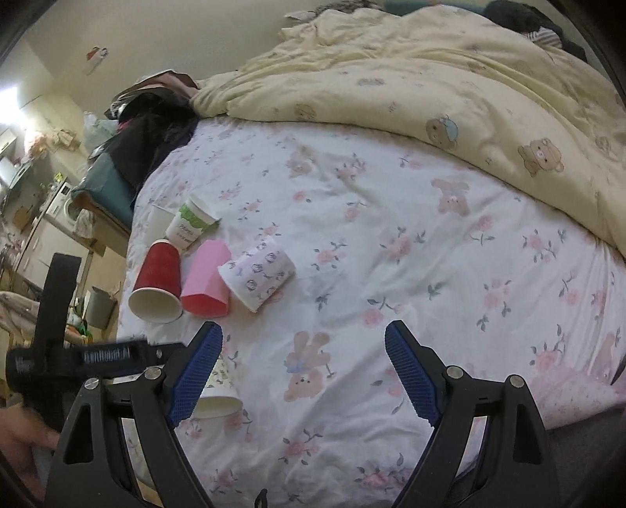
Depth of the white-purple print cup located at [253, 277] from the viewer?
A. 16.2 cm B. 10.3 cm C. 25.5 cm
C
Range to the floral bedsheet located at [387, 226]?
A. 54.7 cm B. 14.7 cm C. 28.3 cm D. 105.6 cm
C
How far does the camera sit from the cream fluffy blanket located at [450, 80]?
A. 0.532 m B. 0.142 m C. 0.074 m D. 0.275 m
D
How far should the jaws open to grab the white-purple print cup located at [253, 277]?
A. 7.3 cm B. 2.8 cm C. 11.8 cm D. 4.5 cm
A
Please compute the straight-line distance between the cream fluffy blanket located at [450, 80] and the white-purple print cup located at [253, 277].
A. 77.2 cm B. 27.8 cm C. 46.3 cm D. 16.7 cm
C
